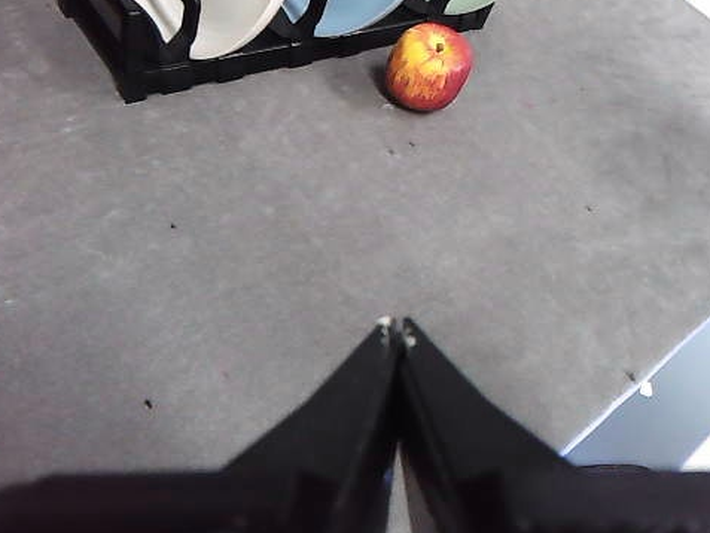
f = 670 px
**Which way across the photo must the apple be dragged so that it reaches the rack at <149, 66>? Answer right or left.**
left

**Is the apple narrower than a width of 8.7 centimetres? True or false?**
True.

